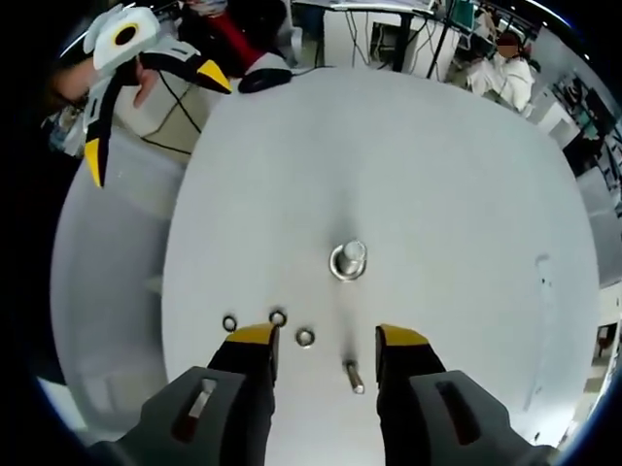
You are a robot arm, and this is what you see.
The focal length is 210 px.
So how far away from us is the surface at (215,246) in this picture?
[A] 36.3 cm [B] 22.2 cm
B
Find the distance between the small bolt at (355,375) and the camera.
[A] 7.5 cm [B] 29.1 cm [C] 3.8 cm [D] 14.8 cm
D
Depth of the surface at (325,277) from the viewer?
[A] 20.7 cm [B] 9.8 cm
A
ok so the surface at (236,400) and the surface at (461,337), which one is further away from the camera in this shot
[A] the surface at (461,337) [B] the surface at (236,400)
A
